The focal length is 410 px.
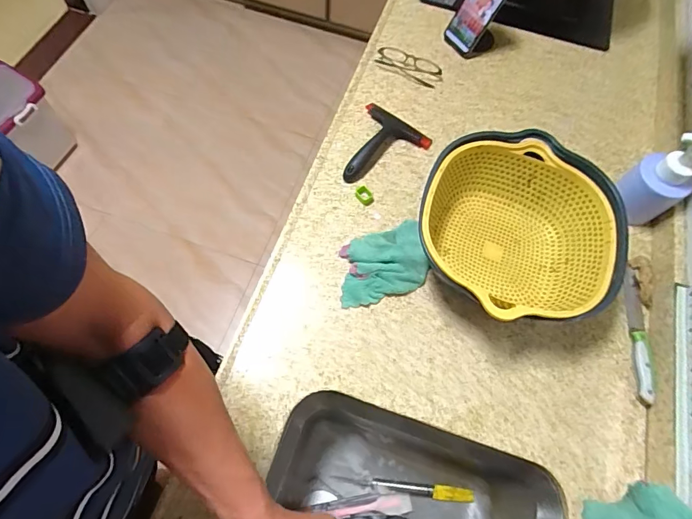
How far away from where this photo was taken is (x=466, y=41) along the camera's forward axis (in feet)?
2.649

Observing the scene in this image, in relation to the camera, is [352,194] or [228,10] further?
[228,10]

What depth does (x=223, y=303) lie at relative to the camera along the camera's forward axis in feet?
4.410

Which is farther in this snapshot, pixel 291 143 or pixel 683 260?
pixel 291 143

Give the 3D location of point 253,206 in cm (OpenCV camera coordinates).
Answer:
(-35.1, -20.1, 156.2)

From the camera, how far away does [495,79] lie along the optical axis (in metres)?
0.815

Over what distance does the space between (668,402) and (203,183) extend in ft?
5.000

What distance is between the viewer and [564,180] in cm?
63.5

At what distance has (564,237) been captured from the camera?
0.642 meters

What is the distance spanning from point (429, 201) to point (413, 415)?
0.294 m

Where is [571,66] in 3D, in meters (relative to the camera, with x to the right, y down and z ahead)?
(0.461, -0.394, 0.842)

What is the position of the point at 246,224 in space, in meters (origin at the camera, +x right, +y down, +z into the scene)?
(-0.370, -0.132, 1.536)

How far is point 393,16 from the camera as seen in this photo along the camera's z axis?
86.8cm

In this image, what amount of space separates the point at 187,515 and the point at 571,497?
482 mm

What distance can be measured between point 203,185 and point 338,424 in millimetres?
1180

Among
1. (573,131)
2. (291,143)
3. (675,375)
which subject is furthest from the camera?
(291,143)

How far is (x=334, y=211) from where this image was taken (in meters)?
0.684

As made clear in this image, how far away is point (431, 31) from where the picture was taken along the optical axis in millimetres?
837

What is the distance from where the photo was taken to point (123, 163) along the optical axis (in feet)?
5.033

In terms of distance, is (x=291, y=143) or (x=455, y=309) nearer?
(x=455, y=309)

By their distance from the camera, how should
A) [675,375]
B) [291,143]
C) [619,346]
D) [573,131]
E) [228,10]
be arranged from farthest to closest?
[228,10] → [291,143] → [573,131] → [619,346] → [675,375]

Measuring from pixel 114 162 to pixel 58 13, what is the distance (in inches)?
47.20

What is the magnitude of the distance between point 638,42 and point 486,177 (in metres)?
0.554
